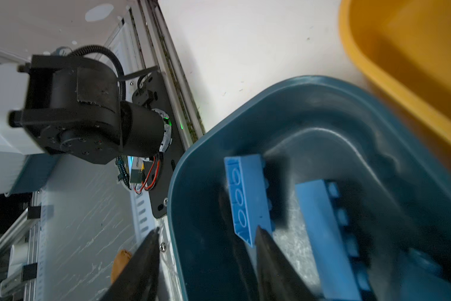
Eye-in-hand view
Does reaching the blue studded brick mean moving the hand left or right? right
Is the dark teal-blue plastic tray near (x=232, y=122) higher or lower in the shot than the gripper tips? higher
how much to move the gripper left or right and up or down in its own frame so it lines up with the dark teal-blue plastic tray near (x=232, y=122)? right: 0.7 inches, up: 0.9 inches
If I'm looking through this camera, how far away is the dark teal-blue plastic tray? about 6.0 inches
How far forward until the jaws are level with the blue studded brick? about 2.2 inches
